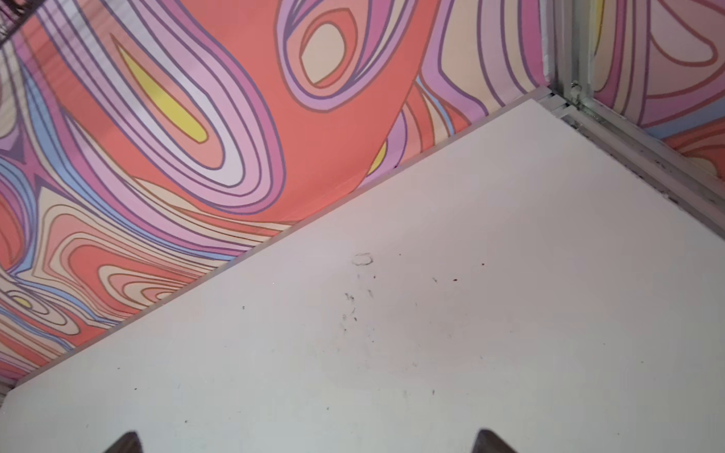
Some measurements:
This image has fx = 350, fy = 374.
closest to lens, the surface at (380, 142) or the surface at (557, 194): The surface at (557, 194)
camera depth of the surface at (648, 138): 17.9 inches
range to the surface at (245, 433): 14.3 inches
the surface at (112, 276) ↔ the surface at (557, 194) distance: 26.6 inches
